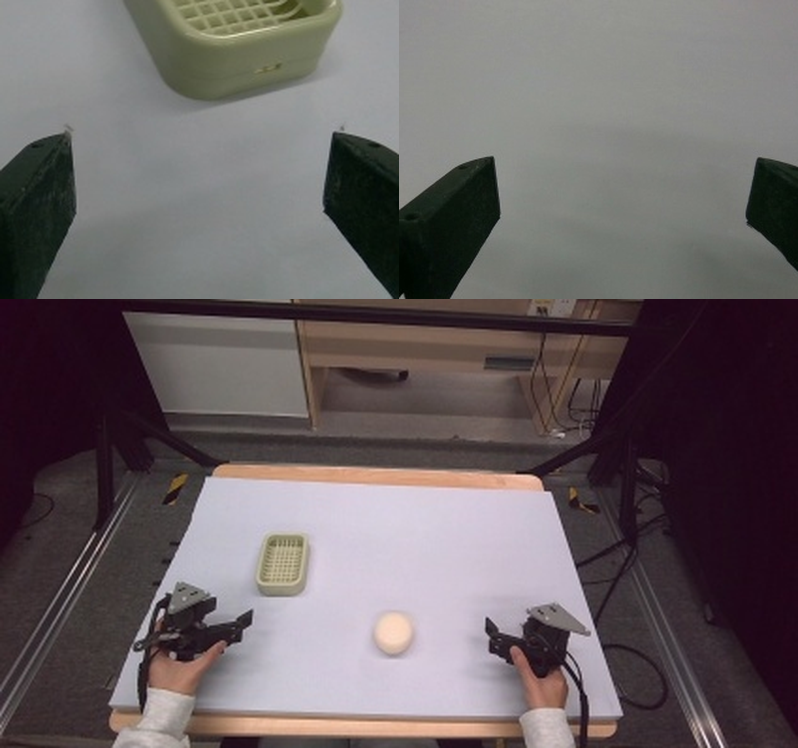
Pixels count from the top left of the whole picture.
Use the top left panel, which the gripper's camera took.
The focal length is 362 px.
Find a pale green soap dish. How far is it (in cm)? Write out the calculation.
Location: (223, 9)
Edges: (132, 17), (339, 17)
Size in pixels = 339 − 132 = 207 px
True size ≈ 10.0 cm
Distance = focal length × true size / size in pixels = 362 × 10.0 / 207 = 17.5 cm
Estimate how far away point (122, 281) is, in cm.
12.2
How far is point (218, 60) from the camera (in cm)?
15.2
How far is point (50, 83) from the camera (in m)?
0.168
